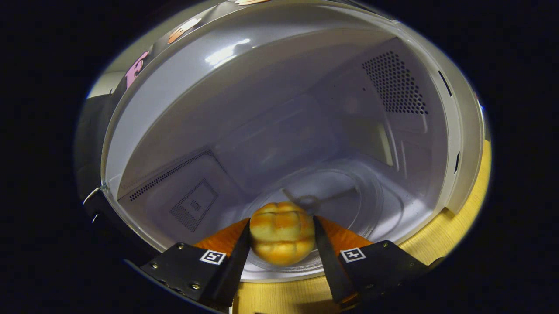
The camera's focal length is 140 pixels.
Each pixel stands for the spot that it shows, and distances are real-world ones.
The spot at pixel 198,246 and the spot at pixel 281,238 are 3 inches apart.
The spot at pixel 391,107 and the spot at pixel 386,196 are 5 inches apart.
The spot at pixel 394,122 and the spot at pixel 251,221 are 7 inches apart.
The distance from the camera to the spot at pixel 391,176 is 6 inches.
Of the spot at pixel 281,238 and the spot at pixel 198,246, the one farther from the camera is the spot at pixel 281,238.
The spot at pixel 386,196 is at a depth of 5 inches.
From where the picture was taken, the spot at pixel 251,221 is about 5 inches away.
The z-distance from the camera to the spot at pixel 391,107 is 4 inches.
